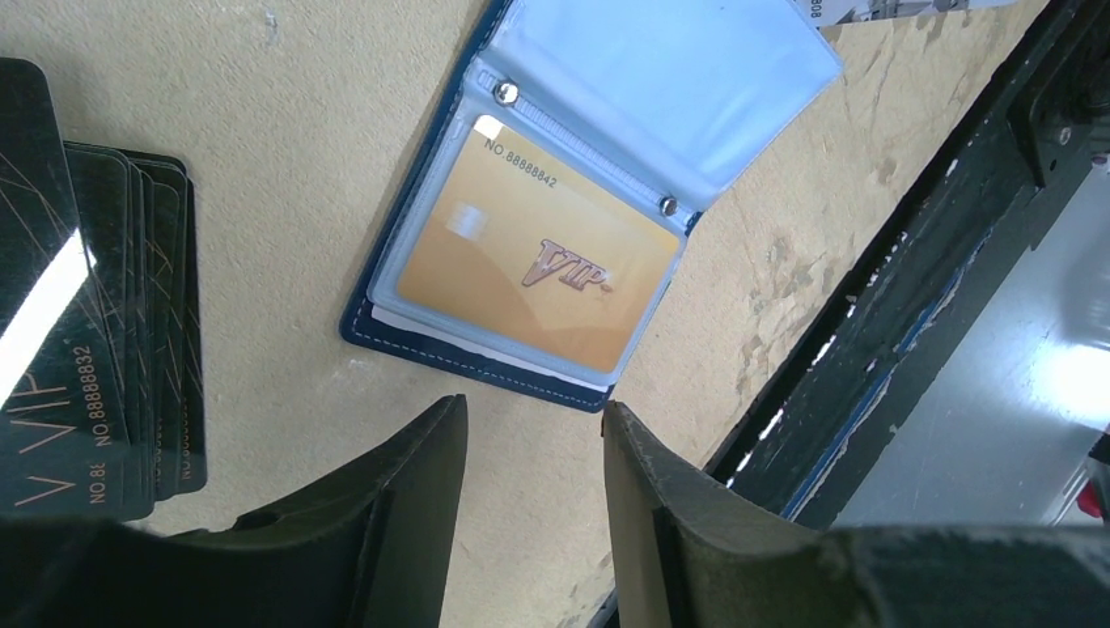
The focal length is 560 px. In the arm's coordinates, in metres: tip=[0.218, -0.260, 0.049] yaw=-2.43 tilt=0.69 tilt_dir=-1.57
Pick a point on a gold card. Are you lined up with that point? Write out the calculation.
Gold card: pixel (541, 261)
Spot straight below the gripper: (485, 363)
Offset right in the image ≈ 0.017 m
Offset up in the image ≈ 0.032 m
Image right, in the arm's axes = (cos(yaw), sin(yaw)) = (cos(-2.43), sin(-2.43)) = (-0.757, -0.653)
Image up, in the arm's axes = (-sin(yaw), cos(yaw)) = (0.653, -0.757)
Move = offset right · image right + offset up · image up = 0.017 · (-0.757, -0.653) + 0.032 · (0.653, -0.757) = (0.008, -0.035) m
New position = tip + move = (0.218, -0.260) + (0.008, -0.035) = (0.226, -0.295) m
Length of the move = √(0.008² + (-0.035)²) = 0.036 m
Lined up (within 0.02 m)? 0.036 ≥ 0.02, so no
